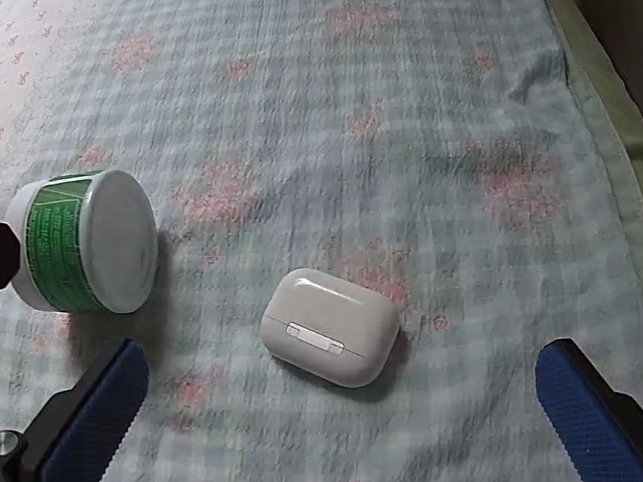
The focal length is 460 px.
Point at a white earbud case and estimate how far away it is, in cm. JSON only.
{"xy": [331, 328], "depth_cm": 19.1}
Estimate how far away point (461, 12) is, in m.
0.309
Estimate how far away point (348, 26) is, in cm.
30.6
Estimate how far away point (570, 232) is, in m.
0.218
